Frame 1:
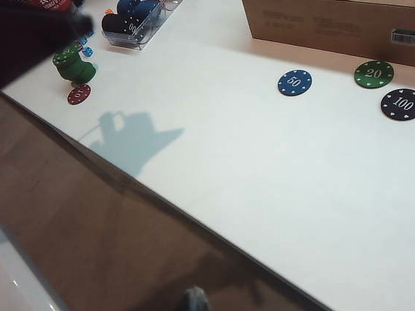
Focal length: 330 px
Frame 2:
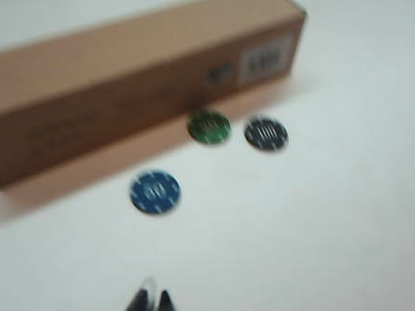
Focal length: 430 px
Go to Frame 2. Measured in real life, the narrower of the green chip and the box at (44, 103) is the green chip.
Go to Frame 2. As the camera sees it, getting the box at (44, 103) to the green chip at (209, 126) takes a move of 11.3 cm right, 1.4 cm down and 8.8 cm forward.
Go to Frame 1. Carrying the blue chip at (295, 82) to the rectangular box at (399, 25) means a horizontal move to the right in the frame.
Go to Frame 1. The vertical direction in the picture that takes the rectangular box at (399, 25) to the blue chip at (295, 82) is down.
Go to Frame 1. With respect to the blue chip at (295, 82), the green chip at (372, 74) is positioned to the right in the frame.
